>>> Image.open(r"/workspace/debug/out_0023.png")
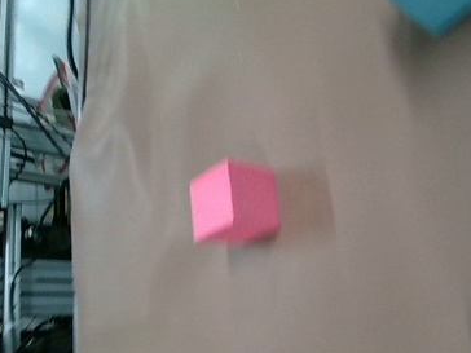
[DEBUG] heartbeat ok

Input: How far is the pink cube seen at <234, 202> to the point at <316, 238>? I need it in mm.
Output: approx 79 mm
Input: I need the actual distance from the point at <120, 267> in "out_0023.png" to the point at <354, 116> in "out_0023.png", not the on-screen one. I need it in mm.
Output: Approximately 415 mm.
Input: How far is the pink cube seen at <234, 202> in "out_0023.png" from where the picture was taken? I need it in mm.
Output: 446 mm, roughly.
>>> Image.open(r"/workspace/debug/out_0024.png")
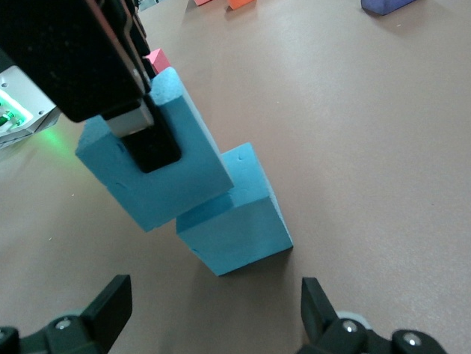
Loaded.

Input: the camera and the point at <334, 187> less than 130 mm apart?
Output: no
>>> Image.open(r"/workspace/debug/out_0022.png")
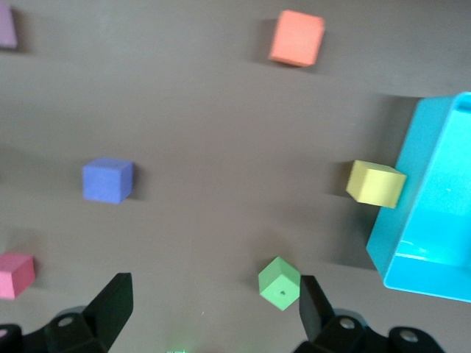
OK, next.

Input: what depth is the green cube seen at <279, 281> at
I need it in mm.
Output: 524 mm from the camera.
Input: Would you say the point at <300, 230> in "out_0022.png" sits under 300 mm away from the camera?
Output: no
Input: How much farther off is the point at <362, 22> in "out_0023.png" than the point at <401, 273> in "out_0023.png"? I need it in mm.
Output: Around 75 mm, I think.
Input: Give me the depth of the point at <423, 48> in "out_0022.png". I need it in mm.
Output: The camera is 454 mm from the point at <423, 48> in "out_0022.png".
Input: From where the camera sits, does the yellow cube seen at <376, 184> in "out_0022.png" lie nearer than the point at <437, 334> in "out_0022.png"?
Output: yes
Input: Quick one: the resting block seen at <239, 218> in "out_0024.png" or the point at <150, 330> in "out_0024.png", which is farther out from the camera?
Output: Farther: the point at <150, 330> in "out_0024.png"
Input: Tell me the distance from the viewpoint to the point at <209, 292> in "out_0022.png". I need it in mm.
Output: It's 606 mm away.
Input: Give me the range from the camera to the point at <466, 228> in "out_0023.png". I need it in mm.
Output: 336 mm, roughly.
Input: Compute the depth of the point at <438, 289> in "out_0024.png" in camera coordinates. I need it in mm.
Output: Looks like 158 mm.
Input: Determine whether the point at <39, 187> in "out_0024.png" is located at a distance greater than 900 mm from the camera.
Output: no
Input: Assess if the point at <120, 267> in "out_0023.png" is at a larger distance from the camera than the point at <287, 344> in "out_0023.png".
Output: yes
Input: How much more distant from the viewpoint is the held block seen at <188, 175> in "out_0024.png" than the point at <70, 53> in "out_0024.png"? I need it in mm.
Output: 60 mm.
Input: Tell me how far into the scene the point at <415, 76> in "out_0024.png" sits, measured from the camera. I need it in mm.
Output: I'd estimate 284 mm.
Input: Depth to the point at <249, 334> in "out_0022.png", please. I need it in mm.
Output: 638 mm.
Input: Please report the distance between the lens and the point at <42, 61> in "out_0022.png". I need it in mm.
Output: That's 476 mm.
